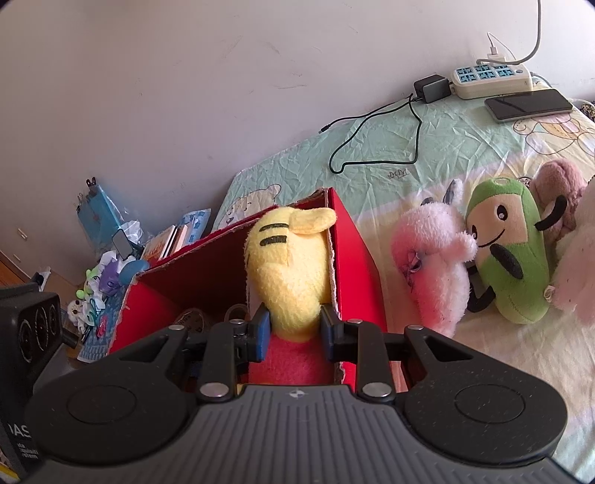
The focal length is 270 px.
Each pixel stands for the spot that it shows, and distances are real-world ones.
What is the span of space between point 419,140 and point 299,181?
23.3 cm

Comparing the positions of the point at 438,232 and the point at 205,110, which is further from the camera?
the point at 205,110

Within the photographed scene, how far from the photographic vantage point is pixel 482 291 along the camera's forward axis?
0.665 ft

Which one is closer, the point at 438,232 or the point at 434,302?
the point at 434,302

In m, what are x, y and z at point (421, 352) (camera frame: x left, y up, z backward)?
(-0.036, -0.032, -0.072)

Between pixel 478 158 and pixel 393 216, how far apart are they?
6.13 inches

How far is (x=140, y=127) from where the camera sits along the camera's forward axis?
613 millimetres

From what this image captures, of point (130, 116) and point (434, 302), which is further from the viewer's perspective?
point (130, 116)

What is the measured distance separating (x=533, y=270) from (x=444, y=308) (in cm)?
8.0

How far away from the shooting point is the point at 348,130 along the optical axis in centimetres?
54.7

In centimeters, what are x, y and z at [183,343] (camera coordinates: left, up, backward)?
(3.8, -3.4, -8.2)

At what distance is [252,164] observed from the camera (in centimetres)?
68.9

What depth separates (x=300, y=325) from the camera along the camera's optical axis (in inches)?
4.95

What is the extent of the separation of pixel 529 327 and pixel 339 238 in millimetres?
193

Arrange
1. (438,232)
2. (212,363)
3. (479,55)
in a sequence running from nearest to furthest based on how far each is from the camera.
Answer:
(212,363), (438,232), (479,55)

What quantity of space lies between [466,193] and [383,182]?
0.129 m

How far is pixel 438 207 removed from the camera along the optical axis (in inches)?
8.98

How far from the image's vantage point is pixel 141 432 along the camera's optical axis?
3.8 centimetres

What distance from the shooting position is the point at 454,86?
417mm

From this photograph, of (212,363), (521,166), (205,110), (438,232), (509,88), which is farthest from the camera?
(205,110)

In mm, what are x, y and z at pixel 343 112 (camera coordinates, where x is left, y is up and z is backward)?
(-101, 285, -569)

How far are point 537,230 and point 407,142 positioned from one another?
305 millimetres

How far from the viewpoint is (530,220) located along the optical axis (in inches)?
6.60
